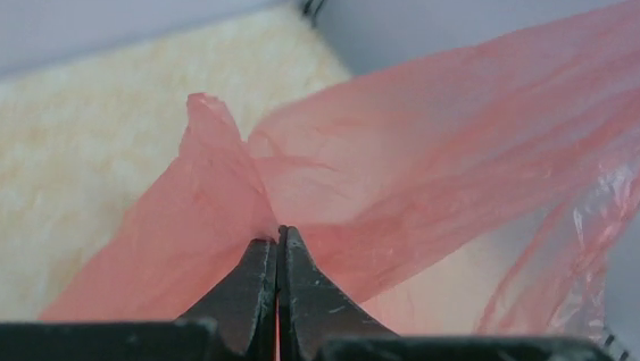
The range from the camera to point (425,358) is 3.3 cm.
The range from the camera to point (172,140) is 62.3 cm.
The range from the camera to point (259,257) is 11.5 cm.
